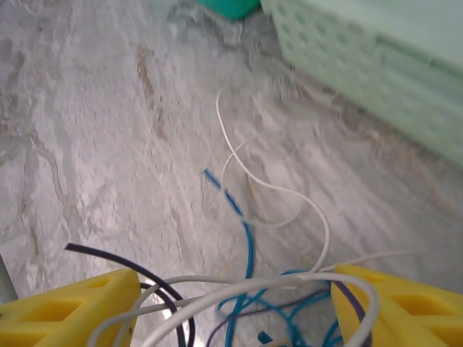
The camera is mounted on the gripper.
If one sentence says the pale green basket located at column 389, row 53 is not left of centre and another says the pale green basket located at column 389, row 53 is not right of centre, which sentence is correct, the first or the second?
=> the first
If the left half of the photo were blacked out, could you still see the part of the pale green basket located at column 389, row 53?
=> yes
